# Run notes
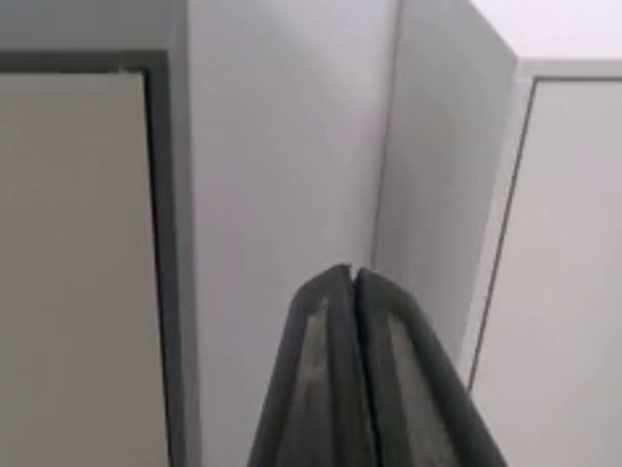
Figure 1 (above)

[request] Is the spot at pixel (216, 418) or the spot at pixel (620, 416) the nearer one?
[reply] The spot at pixel (620, 416), it seems.
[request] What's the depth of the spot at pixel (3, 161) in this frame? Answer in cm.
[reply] I'd say 46.8 cm.
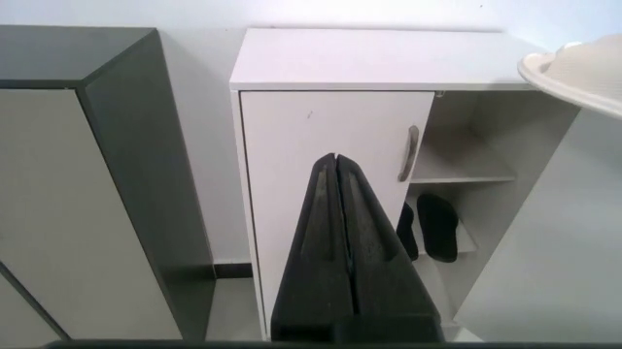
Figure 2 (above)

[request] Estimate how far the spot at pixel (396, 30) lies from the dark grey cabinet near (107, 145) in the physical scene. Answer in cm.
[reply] The distance is about 58.6 cm.
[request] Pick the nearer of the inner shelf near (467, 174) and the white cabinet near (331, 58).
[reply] Should be the white cabinet.
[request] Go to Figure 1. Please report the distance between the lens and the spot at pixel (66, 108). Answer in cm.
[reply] About 45.8 cm.
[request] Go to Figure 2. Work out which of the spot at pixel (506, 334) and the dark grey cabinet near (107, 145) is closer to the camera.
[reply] The dark grey cabinet near (107, 145) is closer to the camera.
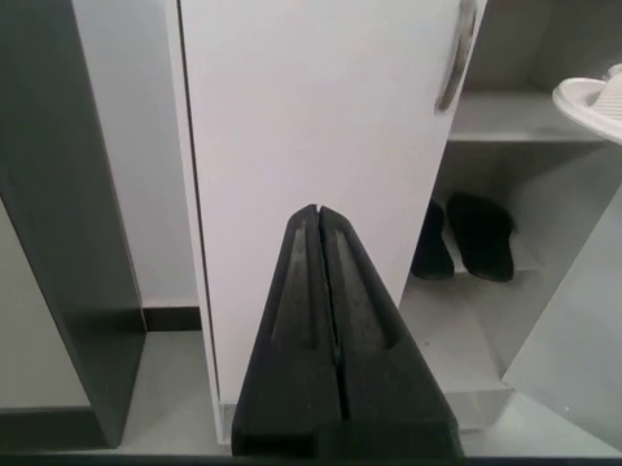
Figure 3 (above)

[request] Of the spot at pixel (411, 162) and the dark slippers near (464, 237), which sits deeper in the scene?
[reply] It's the dark slippers near (464, 237).
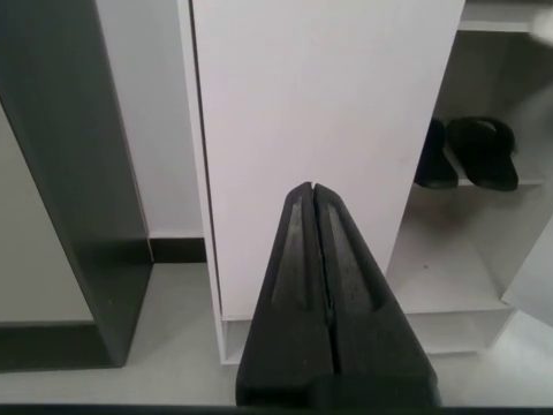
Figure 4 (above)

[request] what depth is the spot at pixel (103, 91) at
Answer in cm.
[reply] 63.8 cm.
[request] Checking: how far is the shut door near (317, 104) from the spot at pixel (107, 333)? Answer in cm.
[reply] About 52.3 cm apart.
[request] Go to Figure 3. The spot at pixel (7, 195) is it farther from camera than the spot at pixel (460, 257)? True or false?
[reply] False.
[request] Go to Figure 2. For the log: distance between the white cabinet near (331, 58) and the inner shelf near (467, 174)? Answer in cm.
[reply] Just about 34.6 cm.
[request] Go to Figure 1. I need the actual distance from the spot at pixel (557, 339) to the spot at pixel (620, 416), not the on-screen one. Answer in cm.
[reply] About 9.4 cm, straight-line.
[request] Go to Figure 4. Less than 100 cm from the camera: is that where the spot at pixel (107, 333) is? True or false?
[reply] True.
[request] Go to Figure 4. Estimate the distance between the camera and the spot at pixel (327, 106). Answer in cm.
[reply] The camera is 42.2 cm from the spot at pixel (327, 106).
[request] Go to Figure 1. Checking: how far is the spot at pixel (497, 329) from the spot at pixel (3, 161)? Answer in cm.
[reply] The distance is about 31.8 cm.
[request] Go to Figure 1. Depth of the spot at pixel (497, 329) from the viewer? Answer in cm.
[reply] Approximately 55.7 cm.
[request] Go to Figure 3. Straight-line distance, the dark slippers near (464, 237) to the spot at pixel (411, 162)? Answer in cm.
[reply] Around 28.2 cm, point to point.
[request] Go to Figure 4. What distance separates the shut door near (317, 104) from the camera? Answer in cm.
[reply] Estimated at 41.9 cm.
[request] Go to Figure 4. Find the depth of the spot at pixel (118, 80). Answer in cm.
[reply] Close to 68.4 cm.
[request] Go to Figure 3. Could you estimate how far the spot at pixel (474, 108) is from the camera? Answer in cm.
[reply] It's about 58.5 cm away.
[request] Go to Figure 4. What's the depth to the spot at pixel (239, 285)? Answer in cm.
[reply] Roughly 59.4 cm.
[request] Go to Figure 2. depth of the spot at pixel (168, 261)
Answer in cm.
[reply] Estimated at 68.0 cm.
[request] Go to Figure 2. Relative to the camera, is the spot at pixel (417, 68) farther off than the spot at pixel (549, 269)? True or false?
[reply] False.
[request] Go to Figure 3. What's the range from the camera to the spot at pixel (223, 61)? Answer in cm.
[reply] About 38.1 cm from the camera.
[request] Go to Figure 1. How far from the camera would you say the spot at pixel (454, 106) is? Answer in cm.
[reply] It's roughly 58.3 cm from the lens.
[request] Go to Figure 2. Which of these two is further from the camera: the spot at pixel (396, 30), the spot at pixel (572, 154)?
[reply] Looks like the spot at pixel (396, 30).
